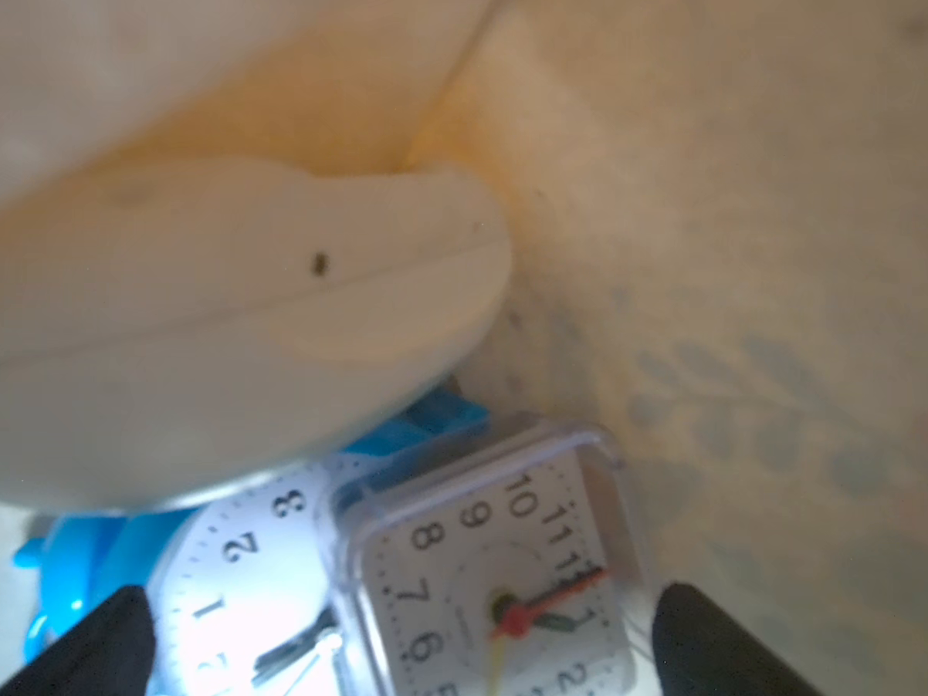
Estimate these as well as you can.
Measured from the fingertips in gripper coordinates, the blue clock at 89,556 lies 7.8 cm left, 2.1 cm down and 2.9 cm forward.
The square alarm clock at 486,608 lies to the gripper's right.
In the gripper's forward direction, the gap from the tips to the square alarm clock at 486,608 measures 1.0 cm.
